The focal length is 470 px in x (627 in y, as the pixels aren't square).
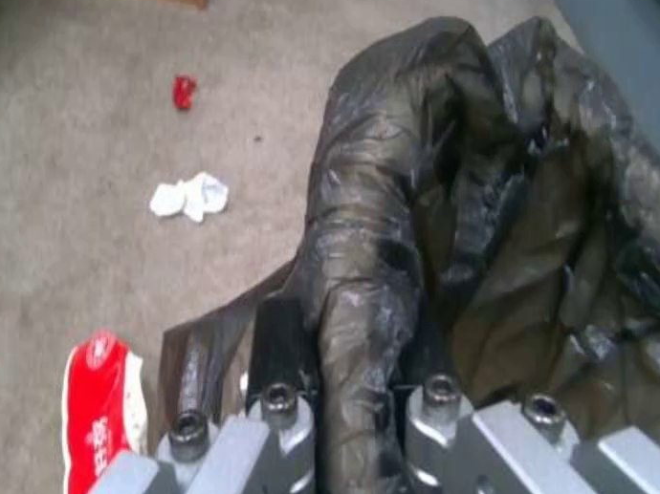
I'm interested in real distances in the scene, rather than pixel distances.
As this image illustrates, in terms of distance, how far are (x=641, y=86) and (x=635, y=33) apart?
9.1 centimetres

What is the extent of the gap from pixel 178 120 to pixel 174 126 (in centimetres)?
1.2

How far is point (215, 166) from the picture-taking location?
76.0 cm

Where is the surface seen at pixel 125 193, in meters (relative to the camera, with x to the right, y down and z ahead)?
(-0.309, -0.061, 0.690)

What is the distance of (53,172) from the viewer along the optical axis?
0.68 meters

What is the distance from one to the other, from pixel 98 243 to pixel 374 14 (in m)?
0.76

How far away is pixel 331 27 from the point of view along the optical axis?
1.05 m

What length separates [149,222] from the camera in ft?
2.20

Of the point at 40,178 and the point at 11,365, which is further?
the point at 40,178

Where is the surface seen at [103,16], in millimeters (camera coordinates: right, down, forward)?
(-449, -344, 911)

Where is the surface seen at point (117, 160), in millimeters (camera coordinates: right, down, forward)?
(-336, -103, 721)

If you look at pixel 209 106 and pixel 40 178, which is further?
pixel 209 106

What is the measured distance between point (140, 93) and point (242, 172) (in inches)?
8.98

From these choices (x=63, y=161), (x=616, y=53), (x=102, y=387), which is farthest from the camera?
(x=616, y=53)

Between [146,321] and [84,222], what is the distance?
0.16 m

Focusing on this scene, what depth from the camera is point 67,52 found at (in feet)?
2.73

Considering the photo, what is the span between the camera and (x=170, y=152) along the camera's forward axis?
75.3cm

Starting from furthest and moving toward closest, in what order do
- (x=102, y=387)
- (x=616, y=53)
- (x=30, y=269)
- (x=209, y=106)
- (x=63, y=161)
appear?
1. (x=616, y=53)
2. (x=209, y=106)
3. (x=63, y=161)
4. (x=30, y=269)
5. (x=102, y=387)

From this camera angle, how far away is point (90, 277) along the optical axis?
602 mm

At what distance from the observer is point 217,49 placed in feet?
3.04

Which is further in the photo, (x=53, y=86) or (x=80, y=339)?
(x=53, y=86)

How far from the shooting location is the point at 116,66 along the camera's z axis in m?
0.84

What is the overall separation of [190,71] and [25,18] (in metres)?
0.33
